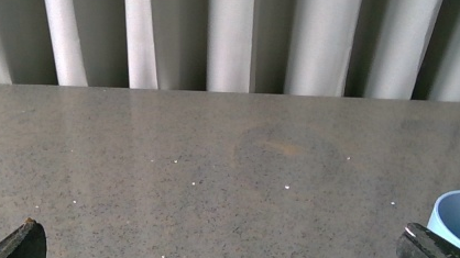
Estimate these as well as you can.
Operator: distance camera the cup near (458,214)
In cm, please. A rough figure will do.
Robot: approximately 35 centimetres
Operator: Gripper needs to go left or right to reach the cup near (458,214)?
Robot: right
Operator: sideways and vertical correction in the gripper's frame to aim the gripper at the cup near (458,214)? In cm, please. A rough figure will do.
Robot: 22 centimetres to the right, 15 centimetres down
